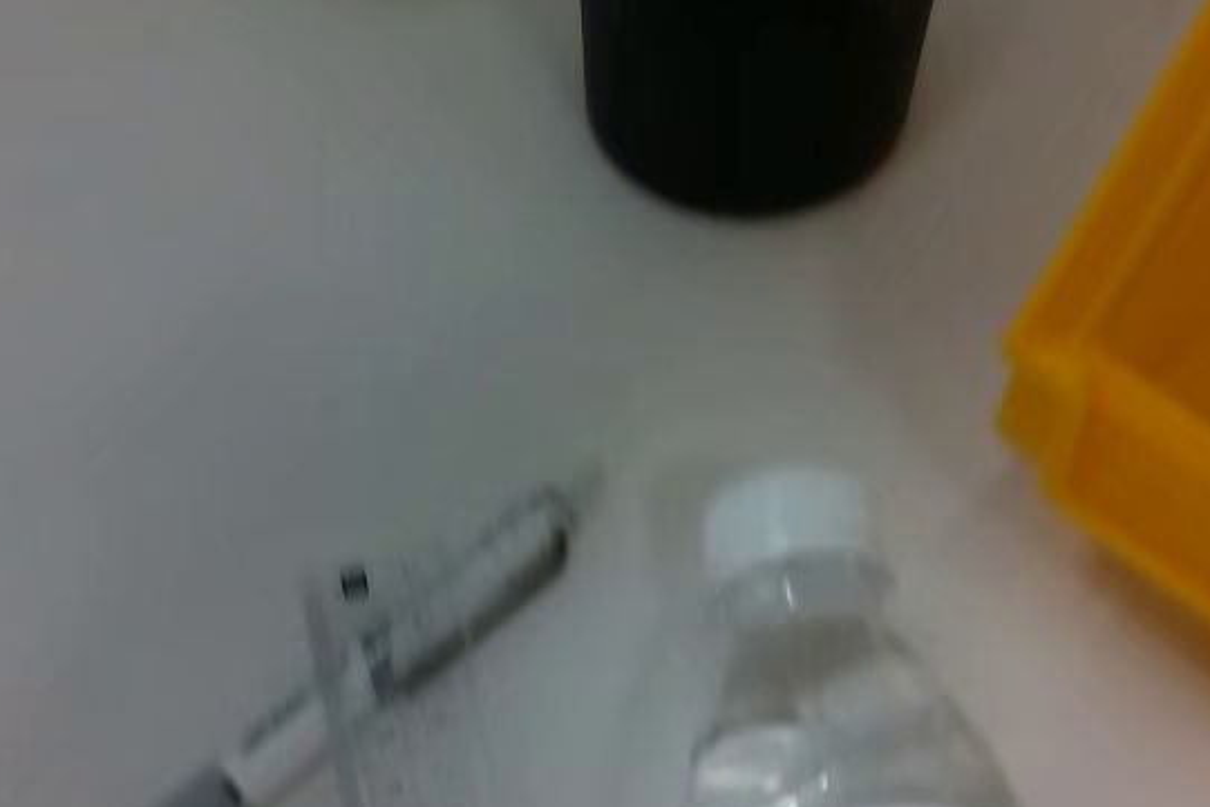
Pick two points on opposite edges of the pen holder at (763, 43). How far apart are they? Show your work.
True size ≈ 7.6 cm
Edges: (582, 62), (918, 62)
Size in the image = 918 − 582 = 336 px
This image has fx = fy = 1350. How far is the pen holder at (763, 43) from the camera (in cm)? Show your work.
Depth = focal length × true size ÷ size in the image = 1350 × 7.6 ÷ 336 = 30.5 cm
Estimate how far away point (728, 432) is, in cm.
29.2
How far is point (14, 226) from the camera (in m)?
0.330
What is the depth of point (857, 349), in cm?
30.1
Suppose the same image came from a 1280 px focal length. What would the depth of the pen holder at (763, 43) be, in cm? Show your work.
Depth = focal length × true size ÷ size in the image = 1280 × 7.6 ÷ 336 = 29.0 cm
